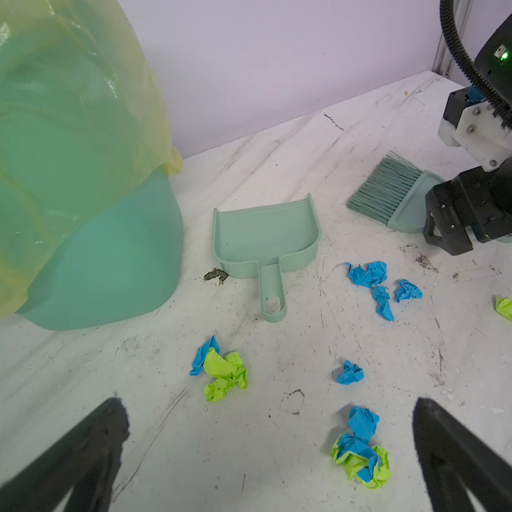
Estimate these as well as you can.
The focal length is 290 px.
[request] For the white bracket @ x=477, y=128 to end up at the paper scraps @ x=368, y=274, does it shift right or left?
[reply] left
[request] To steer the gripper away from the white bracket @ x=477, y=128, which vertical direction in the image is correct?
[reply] down
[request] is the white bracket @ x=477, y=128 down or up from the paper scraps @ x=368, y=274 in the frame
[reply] up
